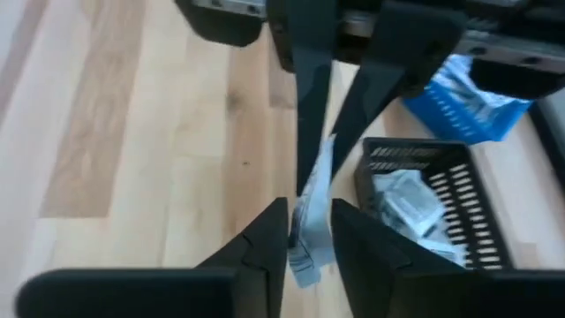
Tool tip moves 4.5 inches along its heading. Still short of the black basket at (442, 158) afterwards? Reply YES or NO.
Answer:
YES
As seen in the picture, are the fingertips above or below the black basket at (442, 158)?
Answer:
below
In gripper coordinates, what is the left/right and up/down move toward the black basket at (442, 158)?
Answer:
143 millimetres right, 40 millimetres down
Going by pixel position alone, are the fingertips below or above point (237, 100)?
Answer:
below
